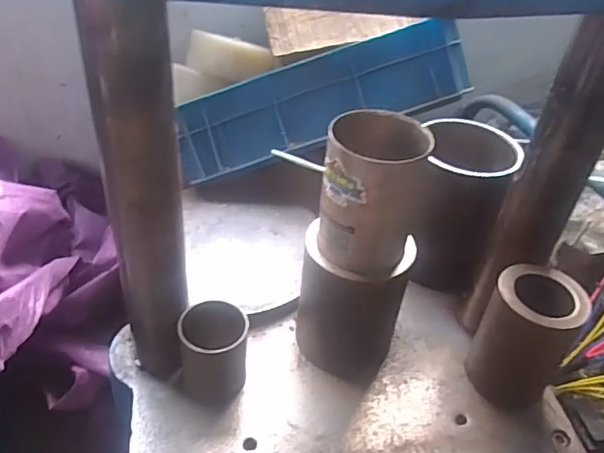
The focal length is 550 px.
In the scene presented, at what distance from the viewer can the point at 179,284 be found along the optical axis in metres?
0.54

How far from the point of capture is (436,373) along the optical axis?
629mm

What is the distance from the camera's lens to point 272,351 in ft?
2.08

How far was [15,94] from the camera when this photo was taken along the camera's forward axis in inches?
38.81

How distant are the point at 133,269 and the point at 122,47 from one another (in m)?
0.22

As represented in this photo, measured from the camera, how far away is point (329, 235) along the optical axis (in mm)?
535

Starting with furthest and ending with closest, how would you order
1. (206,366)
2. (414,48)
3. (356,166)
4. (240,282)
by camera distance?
(414,48) → (240,282) → (206,366) → (356,166)

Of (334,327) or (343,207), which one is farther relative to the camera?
(334,327)

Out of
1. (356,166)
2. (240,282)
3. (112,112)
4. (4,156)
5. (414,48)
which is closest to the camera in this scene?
(112,112)

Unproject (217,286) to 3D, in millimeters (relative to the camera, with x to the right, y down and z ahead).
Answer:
(-105, 74, 675)

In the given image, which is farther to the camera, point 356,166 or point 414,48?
point 414,48

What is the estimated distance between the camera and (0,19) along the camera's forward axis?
0.92 m

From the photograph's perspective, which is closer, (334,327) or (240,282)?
(334,327)

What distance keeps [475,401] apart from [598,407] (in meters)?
0.22

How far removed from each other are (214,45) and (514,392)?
64.9 cm

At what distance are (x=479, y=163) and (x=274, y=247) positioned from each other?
0.30 m

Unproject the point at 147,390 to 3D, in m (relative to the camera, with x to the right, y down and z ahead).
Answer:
(-0.164, 0.175, 0.582)

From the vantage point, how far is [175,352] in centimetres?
56.3

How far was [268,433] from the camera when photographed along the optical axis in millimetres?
556

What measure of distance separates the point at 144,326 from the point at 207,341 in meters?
0.07

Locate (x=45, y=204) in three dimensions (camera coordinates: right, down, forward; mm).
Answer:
(-375, -32, 796)

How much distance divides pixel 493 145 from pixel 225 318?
417 millimetres

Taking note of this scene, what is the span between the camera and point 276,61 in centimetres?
81.8
